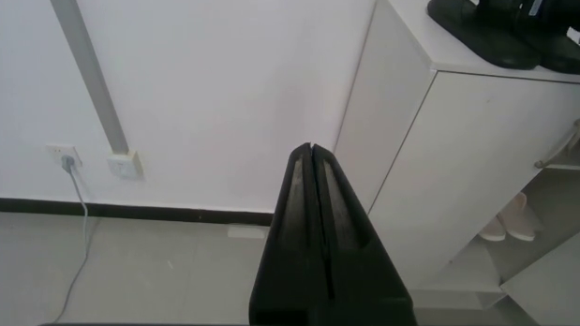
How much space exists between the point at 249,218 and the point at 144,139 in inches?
13.40

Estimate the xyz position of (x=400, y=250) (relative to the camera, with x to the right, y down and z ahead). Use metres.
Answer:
(0.186, 0.148, 0.520)

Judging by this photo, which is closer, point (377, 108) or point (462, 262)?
point (377, 108)

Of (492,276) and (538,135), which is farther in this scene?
(492,276)

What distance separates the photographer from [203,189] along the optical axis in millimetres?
754

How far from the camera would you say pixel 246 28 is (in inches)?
18.82

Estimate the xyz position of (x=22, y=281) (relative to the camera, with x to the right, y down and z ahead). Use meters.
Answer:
(-0.620, 0.276, 0.702)

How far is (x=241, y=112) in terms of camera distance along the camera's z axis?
59.1 cm

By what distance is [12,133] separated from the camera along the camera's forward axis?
2.054 feet

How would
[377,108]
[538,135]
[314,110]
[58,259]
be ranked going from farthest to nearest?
1. [58,259]
2. [314,110]
3. [377,108]
4. [538,135]

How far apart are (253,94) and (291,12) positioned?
15.6 centimetres

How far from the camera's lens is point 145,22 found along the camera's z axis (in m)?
0.47

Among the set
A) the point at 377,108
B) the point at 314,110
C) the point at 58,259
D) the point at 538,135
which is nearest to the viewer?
the point at 538,135

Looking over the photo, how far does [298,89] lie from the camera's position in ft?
1.82

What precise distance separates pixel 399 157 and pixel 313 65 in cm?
24.8

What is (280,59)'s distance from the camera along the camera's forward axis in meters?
0.52

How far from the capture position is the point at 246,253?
2.616 feet

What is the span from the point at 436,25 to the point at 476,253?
61.7cm

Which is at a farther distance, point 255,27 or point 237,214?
point 237,214

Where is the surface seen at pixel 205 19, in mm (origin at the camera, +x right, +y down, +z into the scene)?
(-128, -218, 468)

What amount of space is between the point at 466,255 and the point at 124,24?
2.777 ft

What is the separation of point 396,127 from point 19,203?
3.086 ft

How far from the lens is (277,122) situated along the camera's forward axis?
23.92 inches
